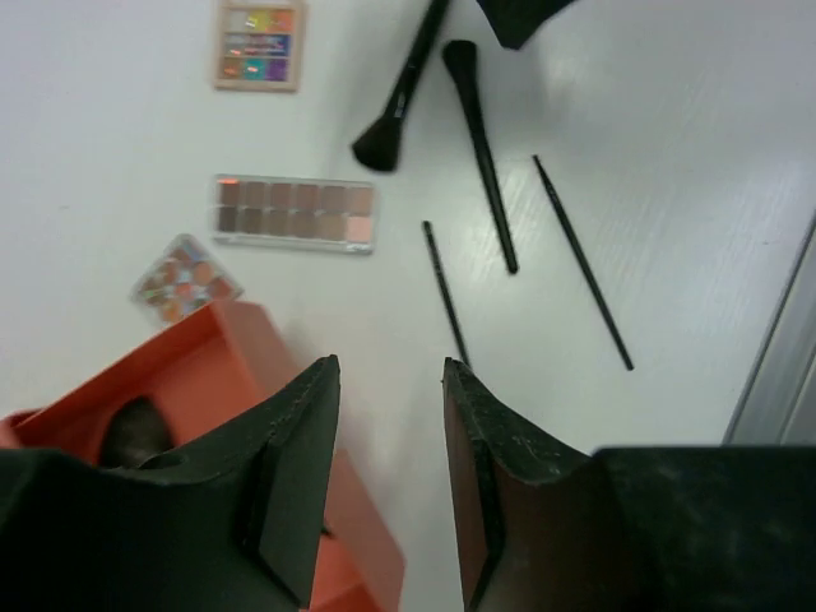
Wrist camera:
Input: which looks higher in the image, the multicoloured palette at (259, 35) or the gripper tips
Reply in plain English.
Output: In the image, the multicoloured palette at (259, 35) appears higher than the gripper tips.
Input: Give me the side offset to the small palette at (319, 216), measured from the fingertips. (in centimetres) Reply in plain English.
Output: The left/right displacement of the small palette at (319, 216) relative to the tool tip is 6.2 centimetres to the left.
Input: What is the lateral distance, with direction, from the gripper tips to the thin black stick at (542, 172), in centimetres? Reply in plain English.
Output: The side-to-side move that centers the gripper on the thin black stick at (542, 172) is 10.0 centimetres to the right.
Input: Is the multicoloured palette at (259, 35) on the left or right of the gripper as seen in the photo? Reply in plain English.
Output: With respect to the fingers, the multicoloured palette at (259, 35) is located on the left.
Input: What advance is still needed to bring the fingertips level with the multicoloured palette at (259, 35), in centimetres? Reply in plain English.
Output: The approach-axis offset between the TCP and the multicoloured palette at (259, 35) is 33.0 centimetres.
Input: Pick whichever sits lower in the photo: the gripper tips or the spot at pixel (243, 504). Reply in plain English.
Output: The spot at pixel (243, 504) is lower in the photo.
